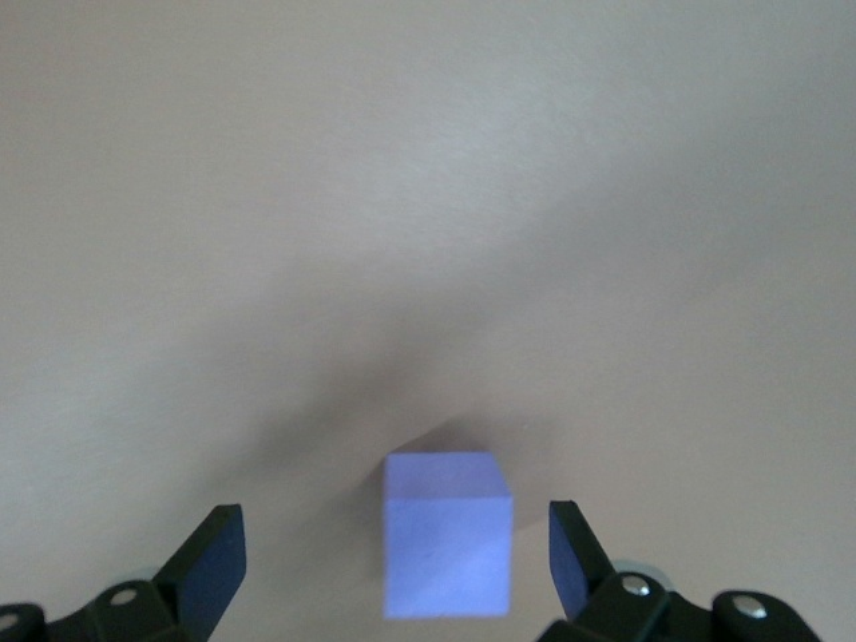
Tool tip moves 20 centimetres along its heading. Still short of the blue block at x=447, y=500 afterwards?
No
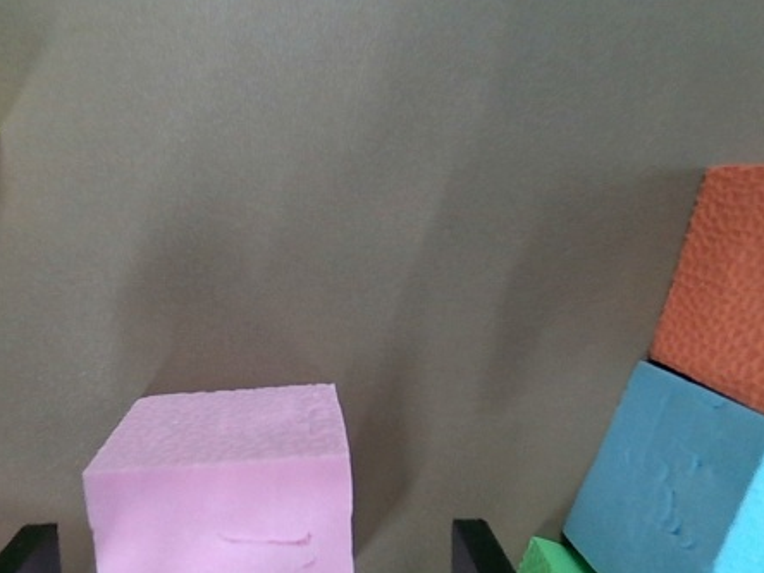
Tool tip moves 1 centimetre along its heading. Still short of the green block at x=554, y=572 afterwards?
Yes
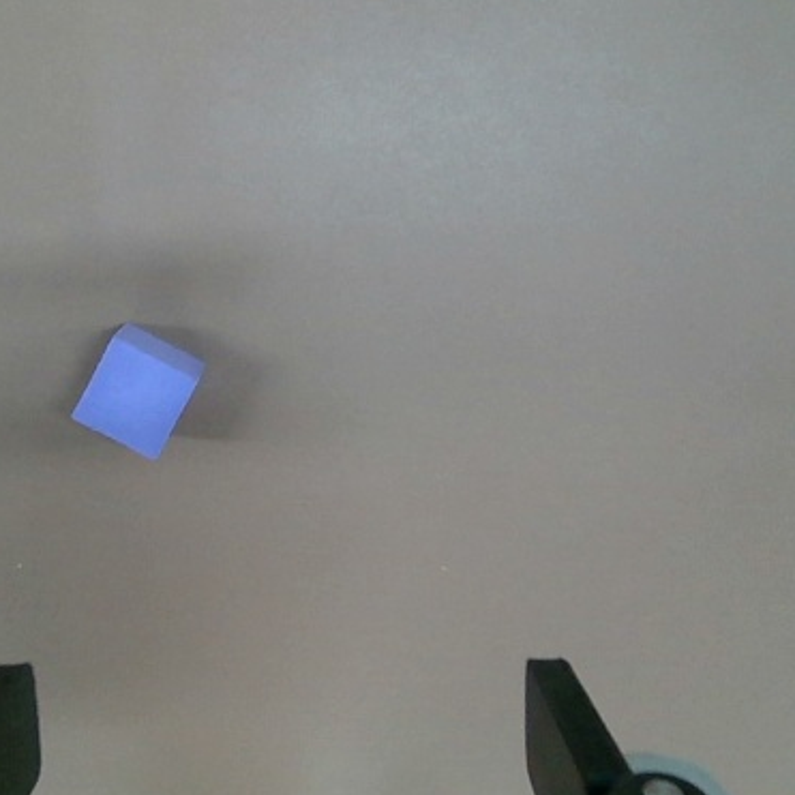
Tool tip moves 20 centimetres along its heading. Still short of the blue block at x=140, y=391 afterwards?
Yes
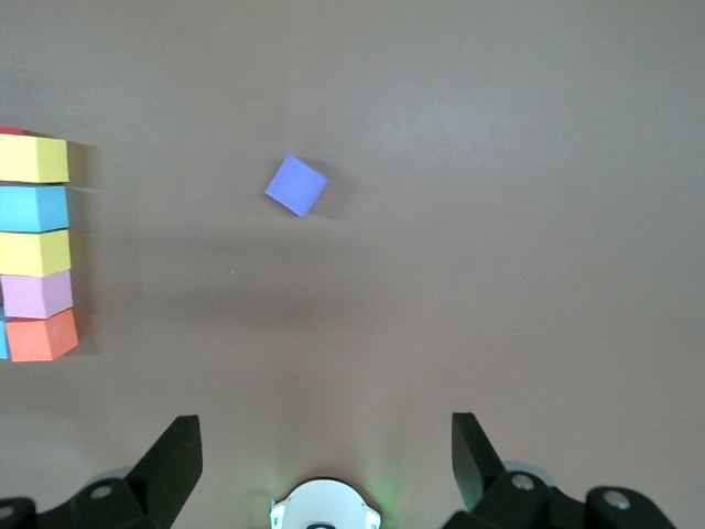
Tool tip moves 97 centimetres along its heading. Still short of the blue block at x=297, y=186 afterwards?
No
